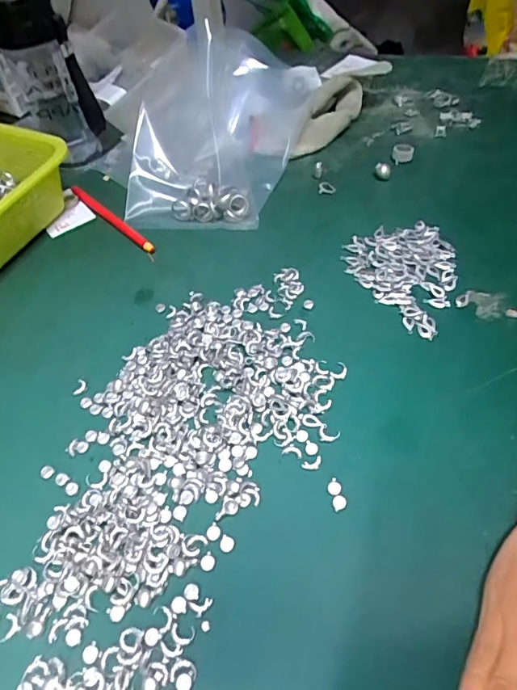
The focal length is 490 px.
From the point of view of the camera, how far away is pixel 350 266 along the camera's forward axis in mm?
468

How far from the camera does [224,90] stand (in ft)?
1.83

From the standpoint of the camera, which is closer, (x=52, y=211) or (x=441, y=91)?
(x=52, y=211)

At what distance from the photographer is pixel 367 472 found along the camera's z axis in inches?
13.34

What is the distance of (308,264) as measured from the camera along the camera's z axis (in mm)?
469

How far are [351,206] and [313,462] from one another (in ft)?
0.98

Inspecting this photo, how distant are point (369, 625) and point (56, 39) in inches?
24.25

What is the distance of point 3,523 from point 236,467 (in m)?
0.17

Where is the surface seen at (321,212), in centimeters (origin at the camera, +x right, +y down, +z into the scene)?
(6.7, -14.2, 53.0)

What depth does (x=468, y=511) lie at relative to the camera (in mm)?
319

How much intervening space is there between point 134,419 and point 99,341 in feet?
0.32

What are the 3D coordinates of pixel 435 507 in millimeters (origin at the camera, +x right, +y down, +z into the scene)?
(116, 107, 323)

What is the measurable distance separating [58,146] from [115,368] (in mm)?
267

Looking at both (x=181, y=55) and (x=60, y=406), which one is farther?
(x=181, y=55)

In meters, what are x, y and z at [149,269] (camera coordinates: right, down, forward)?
(-0.110, -0.076, 0.494)

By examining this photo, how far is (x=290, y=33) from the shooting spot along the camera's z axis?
64.95 inches

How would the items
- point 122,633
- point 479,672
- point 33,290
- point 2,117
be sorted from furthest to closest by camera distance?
point 2,117, point 33,290, point 122,633, point 479,672

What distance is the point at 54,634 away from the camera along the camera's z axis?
29.4 centimetres

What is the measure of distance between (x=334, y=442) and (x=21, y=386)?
262 millimetres

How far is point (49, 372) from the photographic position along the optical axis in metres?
0.42

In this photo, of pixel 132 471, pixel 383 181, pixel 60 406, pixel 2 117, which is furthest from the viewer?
pixel 2 117

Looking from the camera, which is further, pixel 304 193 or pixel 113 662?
pixel 304 193

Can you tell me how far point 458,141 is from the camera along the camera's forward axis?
0.58 metres
